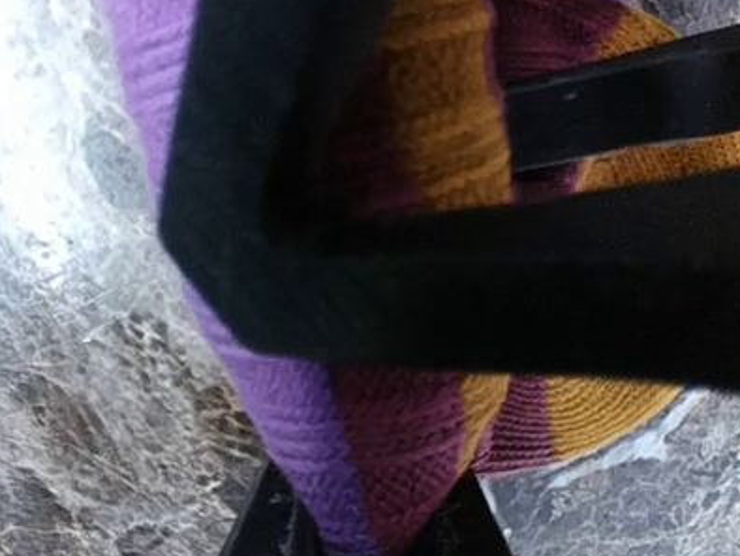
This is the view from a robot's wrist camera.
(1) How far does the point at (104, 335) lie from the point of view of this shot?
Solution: 8.8 cm
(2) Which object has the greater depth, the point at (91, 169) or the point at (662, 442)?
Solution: the point at (662, 442)
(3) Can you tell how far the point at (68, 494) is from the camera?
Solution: 9.4 cm
